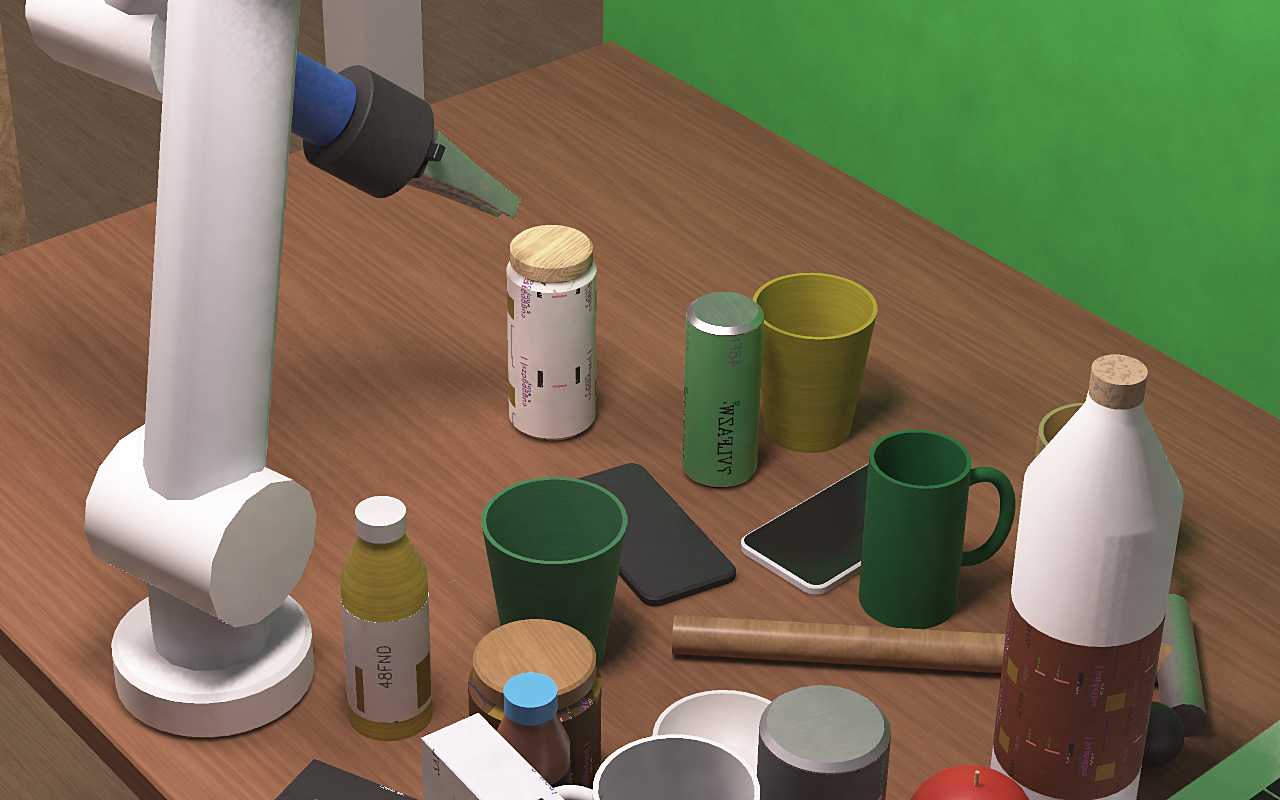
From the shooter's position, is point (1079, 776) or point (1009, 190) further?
point (1009, 190)

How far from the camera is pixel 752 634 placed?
1.71 meters

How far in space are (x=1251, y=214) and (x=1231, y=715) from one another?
0.41 metres

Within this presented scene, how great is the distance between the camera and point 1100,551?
1458 millimetres

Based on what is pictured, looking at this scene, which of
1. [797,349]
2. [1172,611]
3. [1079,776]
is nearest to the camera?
[1079,776]

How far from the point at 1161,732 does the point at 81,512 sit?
2.442 feet

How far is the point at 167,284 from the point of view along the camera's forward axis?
154.0 cm

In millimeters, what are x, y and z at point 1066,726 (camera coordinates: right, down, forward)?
(243, 186, 1530)

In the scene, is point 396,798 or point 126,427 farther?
point 126,427

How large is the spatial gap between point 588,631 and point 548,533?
7.7cm

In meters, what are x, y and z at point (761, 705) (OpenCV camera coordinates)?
(0.075, 0.187, 1.646)

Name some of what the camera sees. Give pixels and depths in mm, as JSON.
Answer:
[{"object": "jar", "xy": [551, 332], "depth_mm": 1865}, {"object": "phone", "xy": [661, 541], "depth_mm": 1813}]

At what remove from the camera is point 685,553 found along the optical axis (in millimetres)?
1802

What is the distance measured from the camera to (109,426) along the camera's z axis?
1.93 m

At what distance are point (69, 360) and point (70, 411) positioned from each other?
0.224 feet

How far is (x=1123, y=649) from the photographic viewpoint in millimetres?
1499

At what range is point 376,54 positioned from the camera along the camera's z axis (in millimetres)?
3313

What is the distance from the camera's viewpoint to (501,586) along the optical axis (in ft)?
5.47
